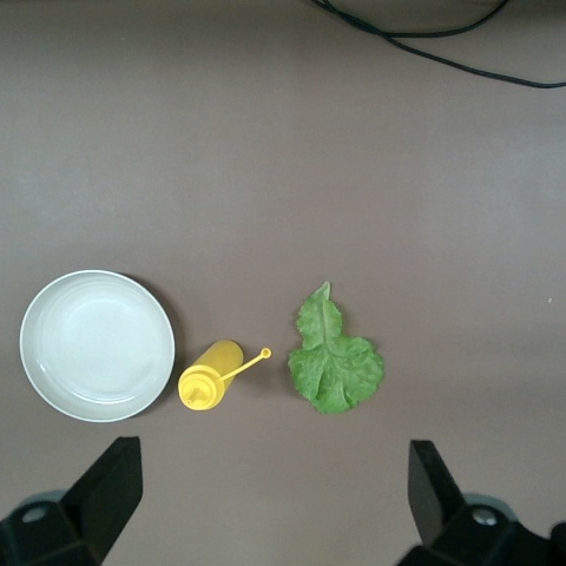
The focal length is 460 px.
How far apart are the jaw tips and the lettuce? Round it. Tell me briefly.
It's 43 centimetres.
